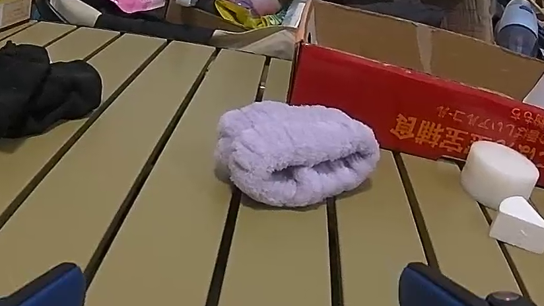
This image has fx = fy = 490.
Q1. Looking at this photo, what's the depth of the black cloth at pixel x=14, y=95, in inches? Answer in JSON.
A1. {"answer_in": 11.9}

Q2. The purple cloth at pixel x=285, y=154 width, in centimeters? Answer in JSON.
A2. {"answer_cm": 6.5}

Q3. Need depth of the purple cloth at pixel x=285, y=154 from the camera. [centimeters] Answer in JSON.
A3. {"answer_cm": 28.0}

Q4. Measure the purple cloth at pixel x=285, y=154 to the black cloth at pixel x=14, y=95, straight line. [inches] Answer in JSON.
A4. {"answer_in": 7.2}

